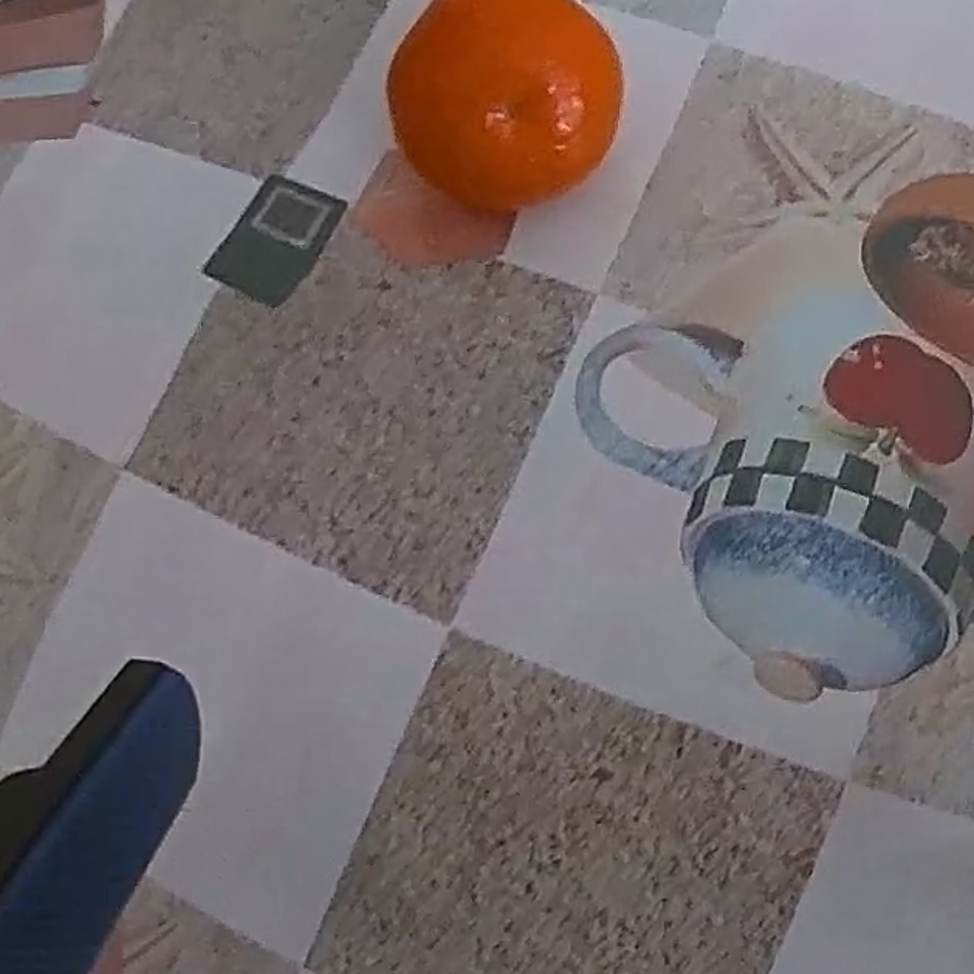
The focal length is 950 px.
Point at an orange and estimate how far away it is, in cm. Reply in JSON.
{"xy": [504, 85], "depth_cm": 14.5}
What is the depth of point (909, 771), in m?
0.135
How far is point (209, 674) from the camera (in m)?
0.144
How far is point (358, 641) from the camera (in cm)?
14.6
